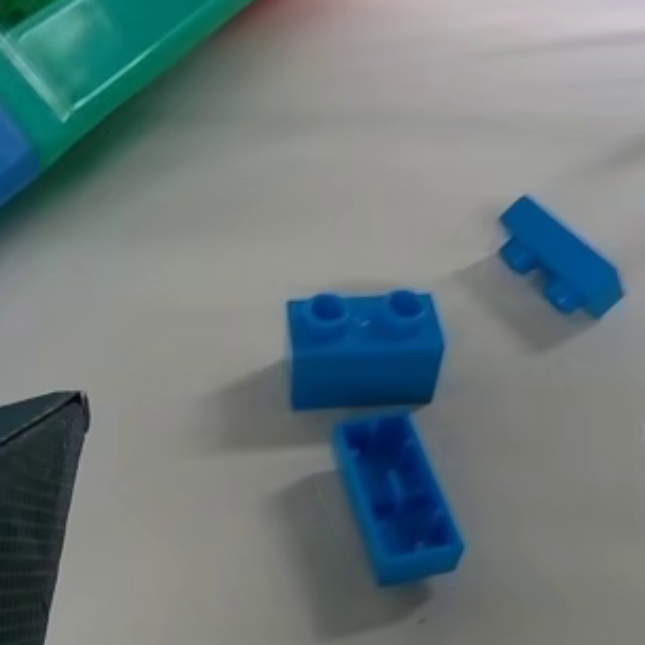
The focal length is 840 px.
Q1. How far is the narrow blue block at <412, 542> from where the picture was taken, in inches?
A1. approximately 6.3 in

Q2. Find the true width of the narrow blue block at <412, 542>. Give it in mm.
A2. approximately 17 mm

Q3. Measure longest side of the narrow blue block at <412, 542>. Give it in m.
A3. approximately 0.034 m

